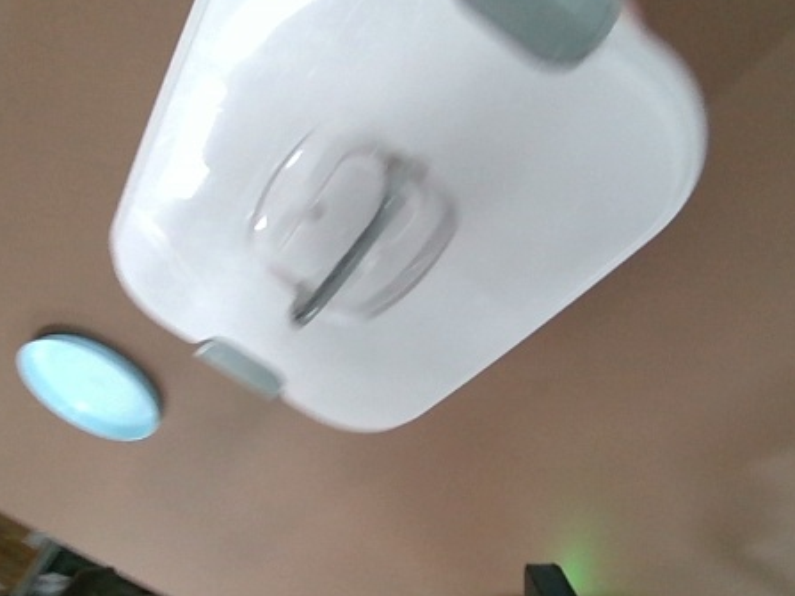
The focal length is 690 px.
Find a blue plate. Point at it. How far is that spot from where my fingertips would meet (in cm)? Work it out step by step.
Where the fingertips would meet: pixel (321, 579), depth ≈ 16.4 cm
Blue plate: pixel (91, 386), depth ≈ 85.1 cm
Ahead = object depth − fingertip depth = 85.1 − 16.4 = 68.7 cm
Right of the fingertips ≈ -33.1 cm
Down from the fingertips ≈ 1.3 cm
Straight-line distance = √(ahead² + right² + down²) = √(68.7² + (-33.1)² + 1.3²) = 76.3 cm
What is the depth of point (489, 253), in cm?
35.8
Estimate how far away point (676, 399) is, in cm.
59.6
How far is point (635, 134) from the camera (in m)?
0.293
